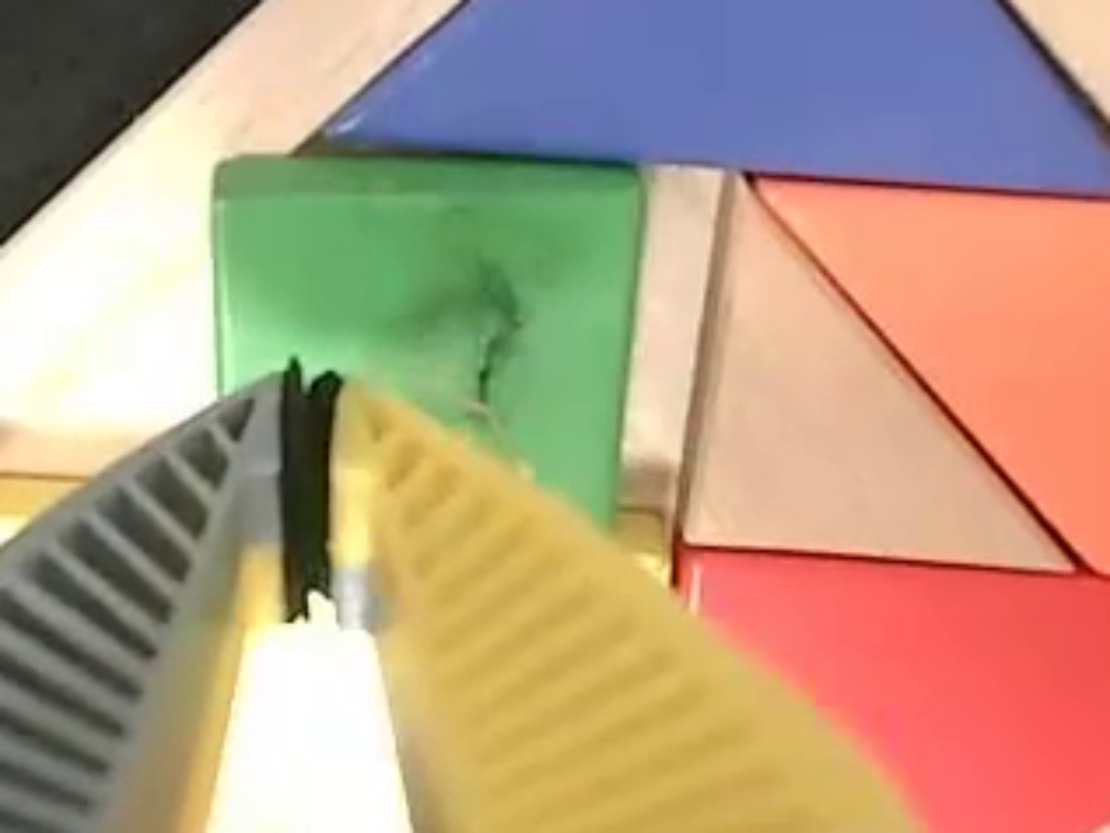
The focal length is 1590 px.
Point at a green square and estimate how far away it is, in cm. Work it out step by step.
Location: (432, 313)
Edges: (215, 300), (629, 346)
Apparent size = √((629 - 215)² + (346 - 300)²) = 417 px
Real size ≈ 3.7 cm
Distance = focal length · real size / apparent size = 1590 · 3.7 / 417 = 14.1 cm
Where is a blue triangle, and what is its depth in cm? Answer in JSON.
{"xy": [758, 8], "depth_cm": 13.2}
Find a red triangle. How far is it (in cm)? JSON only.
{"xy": [1020, 694], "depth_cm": 15.2}
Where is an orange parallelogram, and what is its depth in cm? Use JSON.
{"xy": [1108, 379], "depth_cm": 14.0}
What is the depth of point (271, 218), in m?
0.137
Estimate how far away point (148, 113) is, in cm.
13.8
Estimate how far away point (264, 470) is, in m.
0.114
